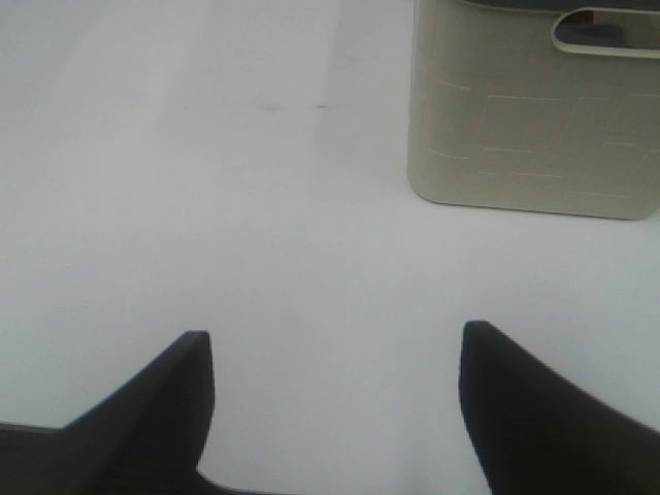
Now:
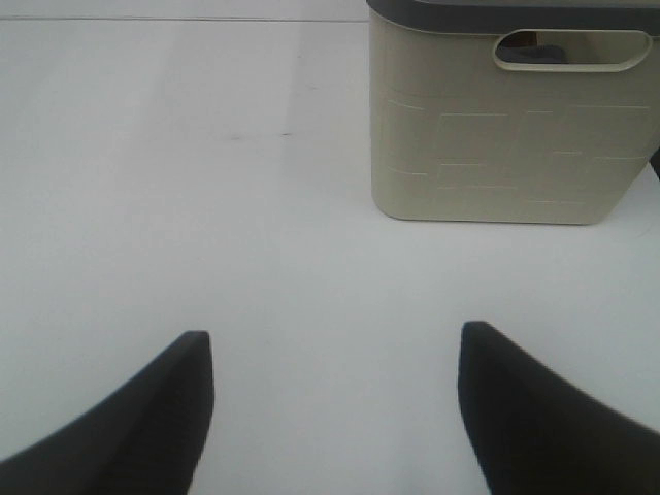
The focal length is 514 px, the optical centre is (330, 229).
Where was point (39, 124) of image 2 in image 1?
[76, 84]
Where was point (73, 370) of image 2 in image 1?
[101, 333]
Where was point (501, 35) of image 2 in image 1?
[562, 13]
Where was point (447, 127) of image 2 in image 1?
[493, 109]
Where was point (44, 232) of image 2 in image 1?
[78, 194]
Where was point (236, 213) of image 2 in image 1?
[268, 186]
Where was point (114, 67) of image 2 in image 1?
[152, 29]
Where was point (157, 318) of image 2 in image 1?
[184, 286]
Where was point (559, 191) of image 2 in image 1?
[606, 183]
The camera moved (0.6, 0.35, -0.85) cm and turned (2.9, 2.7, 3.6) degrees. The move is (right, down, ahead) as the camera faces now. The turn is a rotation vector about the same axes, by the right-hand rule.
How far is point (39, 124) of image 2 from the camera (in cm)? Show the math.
Same point in image 1: (76, 84)
Lens distortion: small
Without the rotation = (76, 84) rotated by (-2.9, -2.7, -3.6) degrees = (40, 126)
Shift in y = 126 − 124 = 2 px, too small to triangulate
Estimated depth ≈ 55.9 cm
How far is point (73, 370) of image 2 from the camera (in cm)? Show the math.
Same point in image 1: (101, 333)
Lens distortion: small
Without the rotation = (101, 333) rotated by (-2.9, -2.7, -3.6) degrees = (76, 379)
Shift in y = 379 − 370 = 9 px, too small to triangulate
Estimated depth ≈ 37.8 cm
